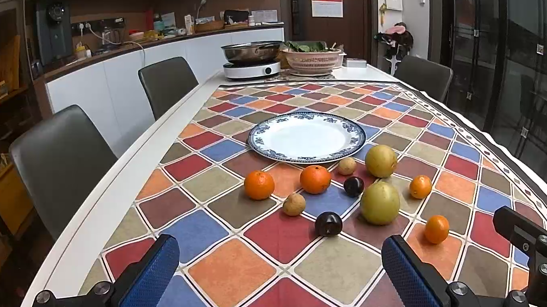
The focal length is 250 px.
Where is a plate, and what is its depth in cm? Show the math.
Location: (306, 138)
Opposite edges: (249, 135), (365, 139)
Size in the image = √((365 − 249)² + (139 − 135)²) = 116 px
Actual size ≈ 21.5 cm
Distance from the camera = focal length × actual size / size in the image = 250 × 21.5 / 116 = 46.3 cm
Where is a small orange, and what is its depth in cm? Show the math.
Location: (315, 179)
Opposite edges: (299, 179), (330, 179)
Size in the image = 330 − 299 = 31 px
Actual size ≈ 4.0 cm
Distance from the camera = focal length × actual size / size in the image = 250 × 4.0 / 31 = 32.3 cm
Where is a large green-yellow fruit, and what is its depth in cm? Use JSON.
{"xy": [379, 206], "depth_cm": 25.0}
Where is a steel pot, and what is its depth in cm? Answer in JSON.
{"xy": [257, 51], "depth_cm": 88.1}
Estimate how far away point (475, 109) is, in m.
1.368
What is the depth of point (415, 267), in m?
0.076
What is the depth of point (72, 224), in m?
0.275
